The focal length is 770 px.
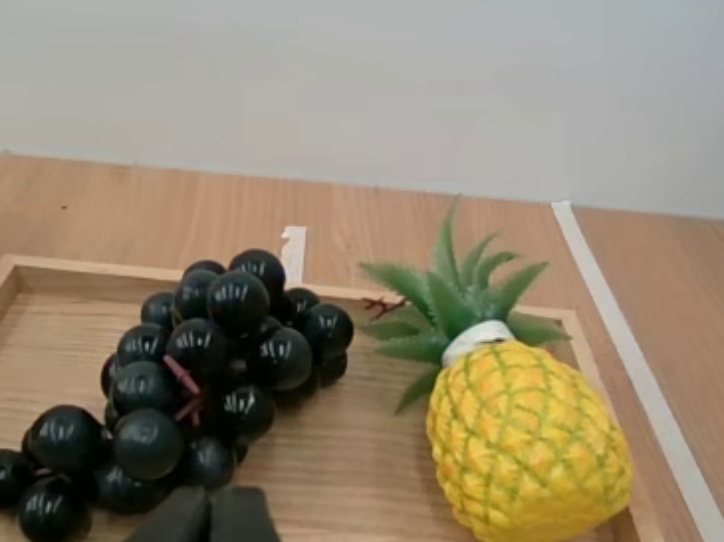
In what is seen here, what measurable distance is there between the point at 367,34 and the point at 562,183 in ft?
0.51

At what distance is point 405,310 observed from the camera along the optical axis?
0.31 metres

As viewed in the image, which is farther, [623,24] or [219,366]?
[623,24]

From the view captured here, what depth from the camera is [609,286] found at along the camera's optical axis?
423 millimetres

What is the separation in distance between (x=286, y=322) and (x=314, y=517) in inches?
2.87

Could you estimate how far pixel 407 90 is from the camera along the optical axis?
45.6 cm

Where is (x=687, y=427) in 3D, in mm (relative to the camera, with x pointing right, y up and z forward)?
(138, -67, 334)

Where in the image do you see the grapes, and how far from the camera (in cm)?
[183,390], 23.5 cm

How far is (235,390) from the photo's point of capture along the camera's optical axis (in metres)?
0.25

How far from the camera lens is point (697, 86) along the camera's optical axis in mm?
460

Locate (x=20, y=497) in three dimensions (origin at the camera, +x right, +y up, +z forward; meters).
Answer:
(-0.107, -0.071, 0.230)

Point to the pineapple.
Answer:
(518, 423)

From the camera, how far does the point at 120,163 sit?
47.6 centimetres

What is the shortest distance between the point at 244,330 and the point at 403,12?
24.9cm

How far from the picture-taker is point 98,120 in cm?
46.0

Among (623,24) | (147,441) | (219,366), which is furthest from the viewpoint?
(623,24)

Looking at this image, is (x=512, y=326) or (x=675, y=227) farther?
(x=675, y=227)

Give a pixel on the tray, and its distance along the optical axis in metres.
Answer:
(340, 539), 0.252 metres

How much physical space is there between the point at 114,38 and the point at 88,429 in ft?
0.92

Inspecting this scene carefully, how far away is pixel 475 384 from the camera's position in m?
0.25
